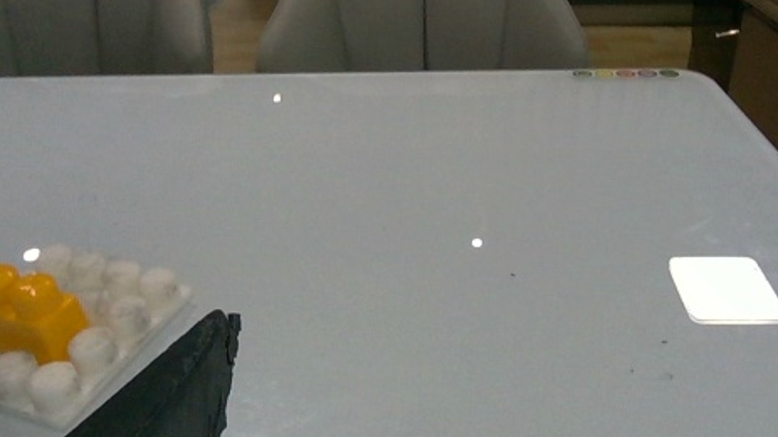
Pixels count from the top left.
Q1. Are the gripper fingertips closer than 200 mm to the small yellow-orange two-stud plastic brick?
A1. nope

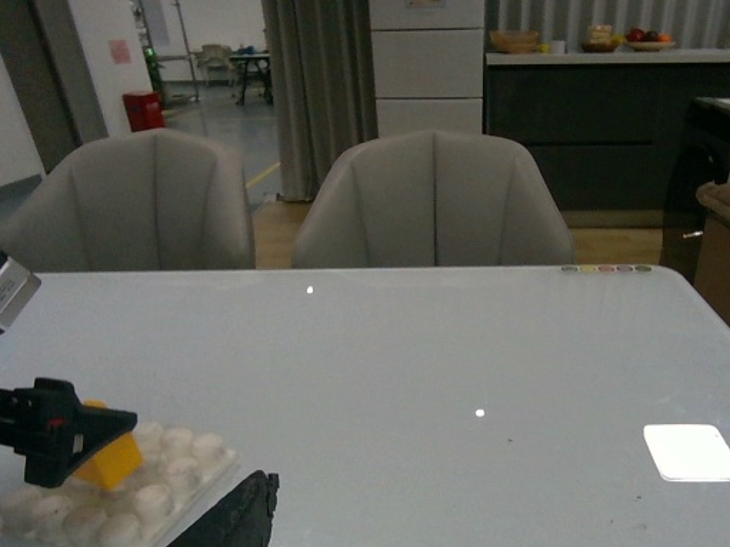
Q2. Are the gripper fingertips closer than 740 mm to the yellow block?
A2. yep

